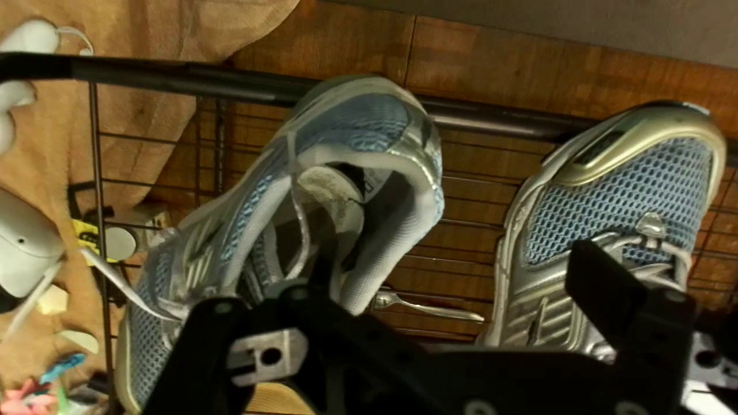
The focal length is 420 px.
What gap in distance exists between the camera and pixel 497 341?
0.279 m

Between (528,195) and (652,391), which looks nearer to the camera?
(652,391)

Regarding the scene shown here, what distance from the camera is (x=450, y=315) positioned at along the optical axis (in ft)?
2.190

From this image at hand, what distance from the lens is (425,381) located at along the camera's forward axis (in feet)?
0.248

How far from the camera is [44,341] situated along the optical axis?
0.641m

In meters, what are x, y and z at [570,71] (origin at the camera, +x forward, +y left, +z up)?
(0.559, -0.262, 0.183)

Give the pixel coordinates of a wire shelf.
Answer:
(189,79)

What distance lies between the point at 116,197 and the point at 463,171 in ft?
1.581

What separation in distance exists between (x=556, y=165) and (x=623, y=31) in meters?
0.412

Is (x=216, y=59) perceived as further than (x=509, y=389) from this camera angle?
Yes

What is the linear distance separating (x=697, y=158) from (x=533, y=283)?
0.107 m

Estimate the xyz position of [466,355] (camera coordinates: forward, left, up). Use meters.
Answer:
(0.093, -0.021, -0.032)

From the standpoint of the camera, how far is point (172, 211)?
603mm

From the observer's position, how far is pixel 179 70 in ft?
0.827

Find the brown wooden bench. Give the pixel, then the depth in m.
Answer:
(496,63), 0.555 m

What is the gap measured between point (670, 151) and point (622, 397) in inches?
7.83

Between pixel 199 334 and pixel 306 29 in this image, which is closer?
pixel 199 334

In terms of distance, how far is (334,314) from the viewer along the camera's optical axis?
10.5 centimetres

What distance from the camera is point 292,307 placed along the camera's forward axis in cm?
11.0

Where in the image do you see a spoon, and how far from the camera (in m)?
(439,313), 0.664 m
